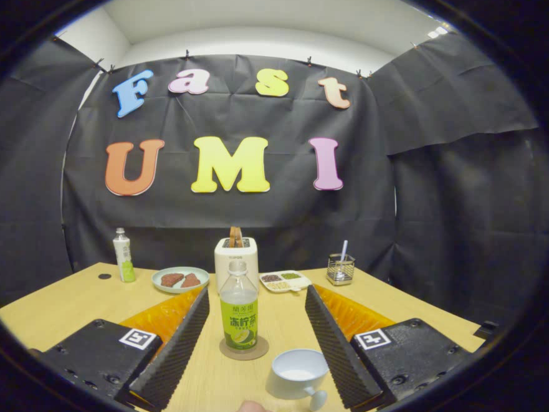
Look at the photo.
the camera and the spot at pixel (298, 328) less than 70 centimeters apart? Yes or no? Yes
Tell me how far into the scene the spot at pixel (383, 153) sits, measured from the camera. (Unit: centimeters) 102.1 centimeters
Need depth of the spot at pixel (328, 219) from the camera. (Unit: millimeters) 911 millimeters
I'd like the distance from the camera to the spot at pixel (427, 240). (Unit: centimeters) 77.9 centimeters
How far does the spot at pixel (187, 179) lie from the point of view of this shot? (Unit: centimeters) 78.3 centimeters
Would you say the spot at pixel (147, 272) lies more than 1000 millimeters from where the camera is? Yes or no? No
